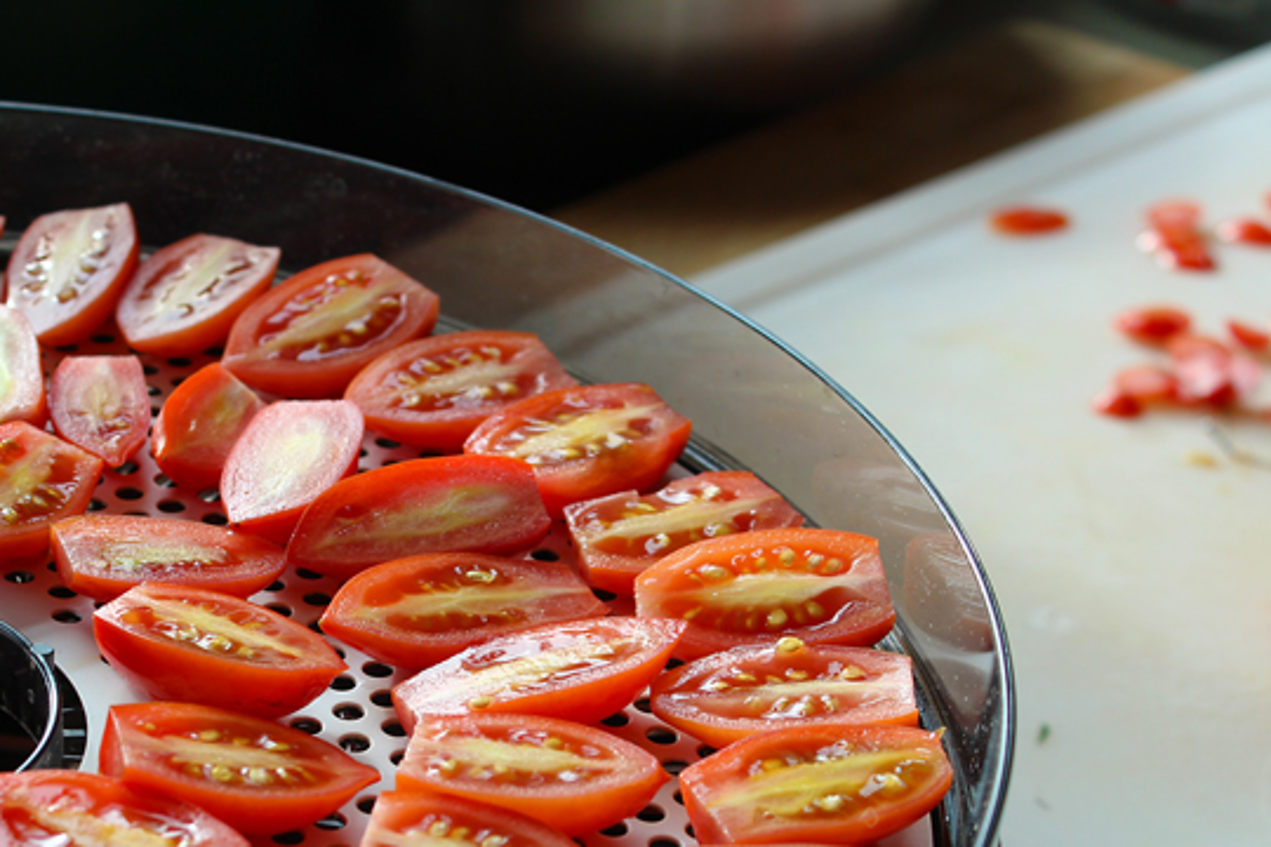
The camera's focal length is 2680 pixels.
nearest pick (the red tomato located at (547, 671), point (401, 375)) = red tomato located at (547, 671)
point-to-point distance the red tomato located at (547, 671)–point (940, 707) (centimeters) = 6.8
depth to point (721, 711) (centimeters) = 41.4
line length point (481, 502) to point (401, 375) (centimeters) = 4.4
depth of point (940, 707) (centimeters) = 43.1
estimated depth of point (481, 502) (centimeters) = 45.0
